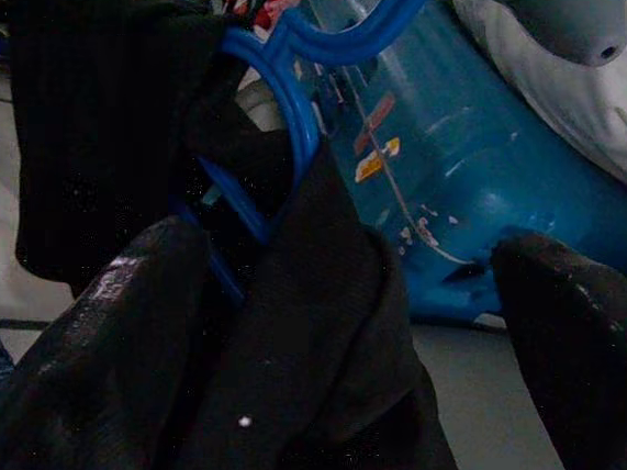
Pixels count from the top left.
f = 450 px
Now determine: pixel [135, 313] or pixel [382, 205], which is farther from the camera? Between pixel [135, 313] and pixel [382, 205], the more distant from the lens is pixel [382, 205].
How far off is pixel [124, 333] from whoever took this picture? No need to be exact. The estimated depth of pixel [124, 333] from the camera is 64 mm.
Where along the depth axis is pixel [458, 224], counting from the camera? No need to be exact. In this image, the depth of pixel [458, 224] is roughly 371 mm.
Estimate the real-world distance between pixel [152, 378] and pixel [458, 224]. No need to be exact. As the crow flies, pixel [152, 378] to pixel [458, 224] is 335 mm.
